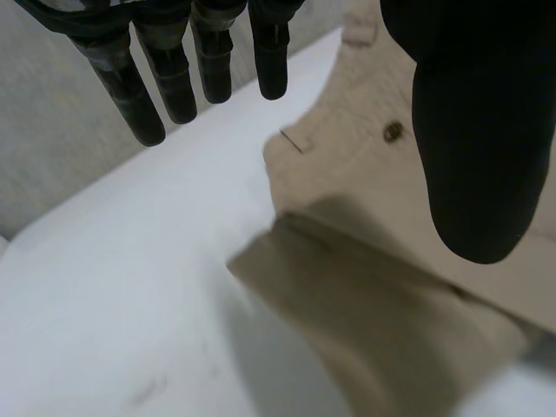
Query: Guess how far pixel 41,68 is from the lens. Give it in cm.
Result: Roughly 58.7 cm from the viewpoint.
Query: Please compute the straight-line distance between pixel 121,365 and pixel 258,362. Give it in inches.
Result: That's roughly 4.7 in.
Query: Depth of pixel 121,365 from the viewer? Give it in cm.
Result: 25.4 cm.
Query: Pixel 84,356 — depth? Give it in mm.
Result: I'd estimate 280 mm.
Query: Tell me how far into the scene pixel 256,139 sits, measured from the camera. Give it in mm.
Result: The camera is 463 mm from pixel 256,139.
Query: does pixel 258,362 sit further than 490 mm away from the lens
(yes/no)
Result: No
